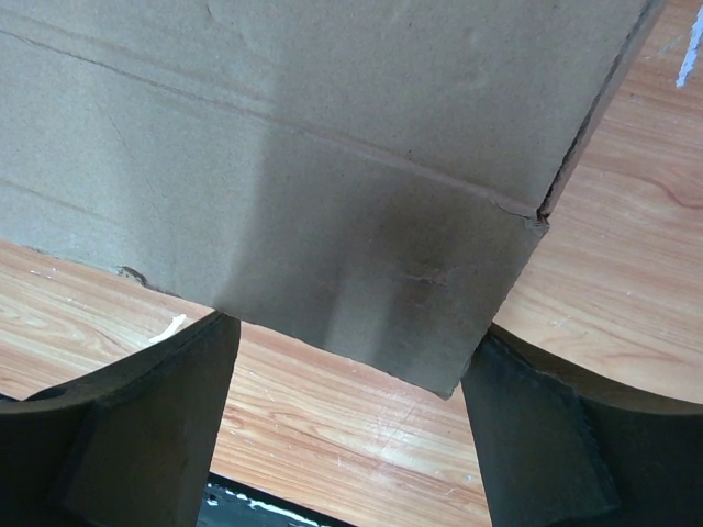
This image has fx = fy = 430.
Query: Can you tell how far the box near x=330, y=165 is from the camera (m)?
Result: 0.105 metres
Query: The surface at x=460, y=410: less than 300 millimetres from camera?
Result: Yes
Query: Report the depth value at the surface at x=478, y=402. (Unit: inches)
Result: 5.0 inches
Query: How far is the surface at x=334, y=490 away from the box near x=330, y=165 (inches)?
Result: 8.9 inches
